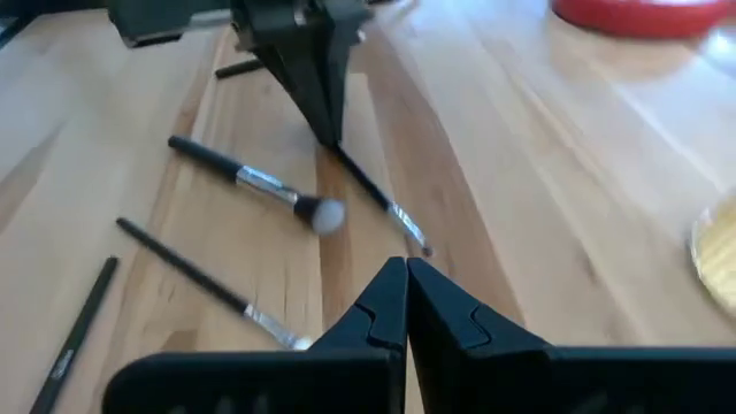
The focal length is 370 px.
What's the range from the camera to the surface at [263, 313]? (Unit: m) 0.174
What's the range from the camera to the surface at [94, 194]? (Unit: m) 0.233
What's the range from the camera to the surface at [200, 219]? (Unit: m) 0.216
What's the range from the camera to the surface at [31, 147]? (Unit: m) 0.269
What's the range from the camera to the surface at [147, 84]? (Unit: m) 0.323
